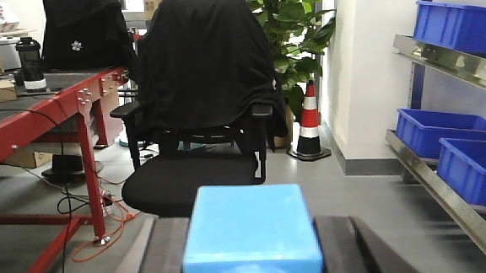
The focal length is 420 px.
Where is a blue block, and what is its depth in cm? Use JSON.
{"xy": [252, 264], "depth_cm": 8.3}
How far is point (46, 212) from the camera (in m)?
2.315
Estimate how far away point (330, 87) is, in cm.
310.2
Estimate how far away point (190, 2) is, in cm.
191.1
